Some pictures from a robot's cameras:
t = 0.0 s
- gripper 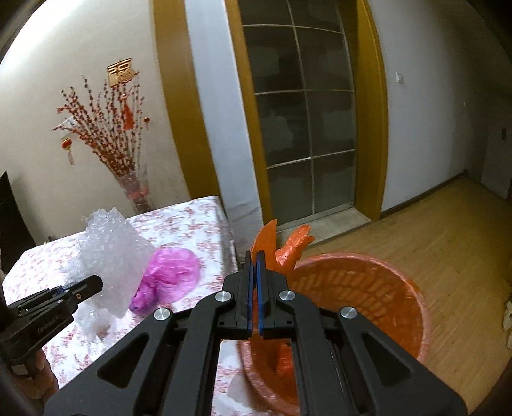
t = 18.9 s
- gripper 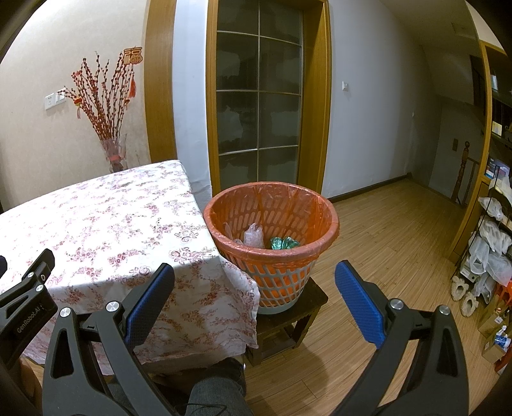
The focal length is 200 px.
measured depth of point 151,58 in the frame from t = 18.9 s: 0.741 m.
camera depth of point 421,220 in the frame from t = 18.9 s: 1.762 m.
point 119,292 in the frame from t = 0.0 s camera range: 0.171 m.
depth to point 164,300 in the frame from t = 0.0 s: 0.278 m.
